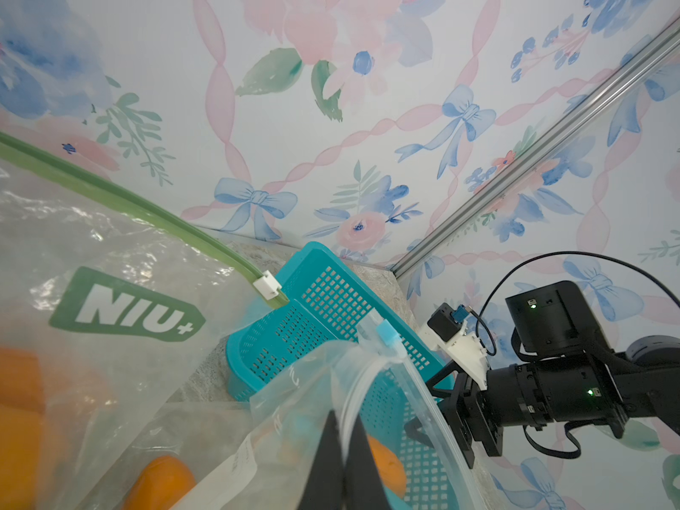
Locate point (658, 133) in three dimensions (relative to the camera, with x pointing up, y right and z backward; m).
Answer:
(0.214, 0.597, -0.527)

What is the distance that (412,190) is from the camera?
630 mm

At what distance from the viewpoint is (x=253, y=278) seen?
0.170 metres

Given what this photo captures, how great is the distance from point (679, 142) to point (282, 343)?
2.538 feet

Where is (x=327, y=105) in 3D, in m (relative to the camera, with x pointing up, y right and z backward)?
(0.204, -0.018, -0.420)

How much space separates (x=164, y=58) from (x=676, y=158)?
819mm

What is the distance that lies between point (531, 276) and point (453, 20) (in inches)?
19.94

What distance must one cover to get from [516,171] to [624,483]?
596 millimetres

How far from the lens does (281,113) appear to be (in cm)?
40.7

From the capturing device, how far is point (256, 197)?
19.77 inches

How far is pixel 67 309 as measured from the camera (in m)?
0.120

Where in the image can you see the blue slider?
(387, 332)

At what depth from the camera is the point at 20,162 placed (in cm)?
10.7

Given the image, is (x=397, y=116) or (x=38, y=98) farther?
(x=397, y=116)

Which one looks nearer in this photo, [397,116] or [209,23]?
[209,23]

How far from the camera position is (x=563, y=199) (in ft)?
2.019

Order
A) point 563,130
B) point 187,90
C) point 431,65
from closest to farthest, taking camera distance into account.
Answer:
point 187,90 → point 431,65 → point 563,130

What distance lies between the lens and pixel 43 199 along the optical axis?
113mm
